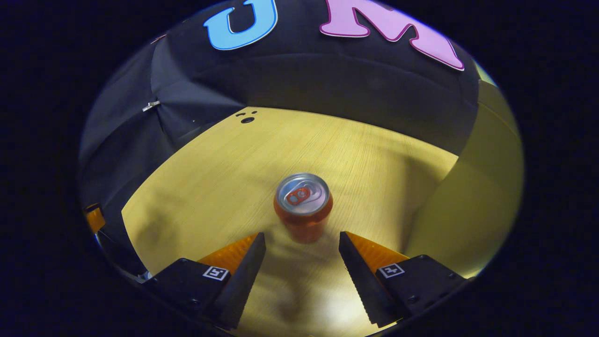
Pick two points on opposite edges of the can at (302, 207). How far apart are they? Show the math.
Physical size ≈ 5.4 cm
Endpoints: (274, 197), (327, 216)
Size in pixels = sqrt((327 - 274)^2 + (216 - 197)^2) = 56 px
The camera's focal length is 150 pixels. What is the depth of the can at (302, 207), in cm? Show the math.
Distance from the camera = focal length * physical size / size in pixels = 150 * 5.4 / 56 = 14.5 cm
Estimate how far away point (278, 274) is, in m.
0.168
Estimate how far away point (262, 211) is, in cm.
24.9
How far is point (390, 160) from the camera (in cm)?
31.7
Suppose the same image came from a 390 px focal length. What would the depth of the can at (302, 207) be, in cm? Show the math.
Distance from the camera = focal length * physical size / size in pixels = 390 * 5.4 / 56 = 37.6 cm
